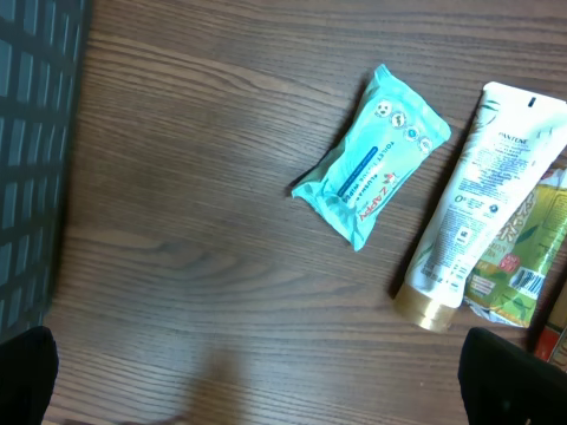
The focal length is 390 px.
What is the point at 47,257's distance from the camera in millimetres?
289

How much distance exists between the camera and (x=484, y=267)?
329 millimetres

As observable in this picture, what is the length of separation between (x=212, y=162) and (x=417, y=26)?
209 mm

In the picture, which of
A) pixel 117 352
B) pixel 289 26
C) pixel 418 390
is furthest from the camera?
pixel 418 390

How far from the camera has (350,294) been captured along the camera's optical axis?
1.193 feet

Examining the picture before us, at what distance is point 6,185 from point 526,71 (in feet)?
1.332

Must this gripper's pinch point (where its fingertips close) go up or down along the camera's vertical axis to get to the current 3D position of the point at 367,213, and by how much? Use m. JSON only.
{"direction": "up", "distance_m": 0.034}

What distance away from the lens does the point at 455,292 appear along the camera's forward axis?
1.051ft

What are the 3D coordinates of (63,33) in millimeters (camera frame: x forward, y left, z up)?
(245, 148, 121)

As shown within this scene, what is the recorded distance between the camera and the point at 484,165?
0.326 meters

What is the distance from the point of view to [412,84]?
1.113ft

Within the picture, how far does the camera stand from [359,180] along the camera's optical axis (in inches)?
12.36

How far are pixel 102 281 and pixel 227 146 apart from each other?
170 mm

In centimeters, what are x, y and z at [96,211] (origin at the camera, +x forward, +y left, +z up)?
(33.2, 16.9, 0.1)

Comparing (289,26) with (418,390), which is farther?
(418,390)

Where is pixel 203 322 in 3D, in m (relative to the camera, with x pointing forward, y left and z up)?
(0.356, 0.075, -0.104)

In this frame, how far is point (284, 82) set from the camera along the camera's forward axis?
1.080 ft

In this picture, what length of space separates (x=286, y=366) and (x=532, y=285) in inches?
8.62

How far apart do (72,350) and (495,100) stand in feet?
1.450

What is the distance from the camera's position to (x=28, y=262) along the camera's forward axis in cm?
25.0

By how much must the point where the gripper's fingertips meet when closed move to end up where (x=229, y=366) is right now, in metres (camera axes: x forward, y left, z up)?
(0.270, 0.043, -0.114)

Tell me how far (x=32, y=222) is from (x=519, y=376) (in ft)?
0.901

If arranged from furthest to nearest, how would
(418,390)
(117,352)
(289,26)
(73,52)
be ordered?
1. (418,390)
2. (117,352)
3. (289,26)
4. (73,52)

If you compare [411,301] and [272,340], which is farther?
[272,340]

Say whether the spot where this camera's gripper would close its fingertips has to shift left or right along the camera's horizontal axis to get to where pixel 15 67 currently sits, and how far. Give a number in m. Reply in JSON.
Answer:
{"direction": "left", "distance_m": 0.135}

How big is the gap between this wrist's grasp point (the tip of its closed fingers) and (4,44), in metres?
0.195

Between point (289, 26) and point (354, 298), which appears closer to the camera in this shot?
point (289, 26)
